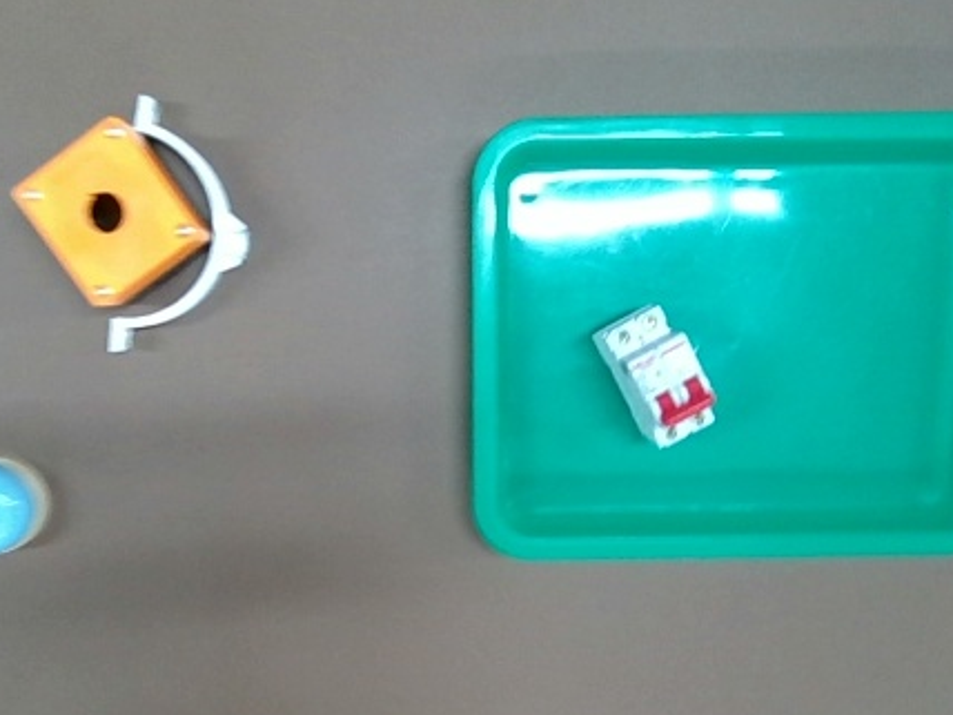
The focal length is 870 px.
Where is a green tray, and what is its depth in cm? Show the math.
Position in the image: (840, 259)
Edges: (756, 117), (762, 556)
Size in the image = √((762 - 756)² + (556 - 117)²) = 439 px
Actual size ≈ 26.1 cm
Depth = focal length · actual size / size in the image = 870 · 26.1 / 439 = 51.7 cm
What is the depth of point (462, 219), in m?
0.53
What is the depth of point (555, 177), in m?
0.52
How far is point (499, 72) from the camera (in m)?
0.51
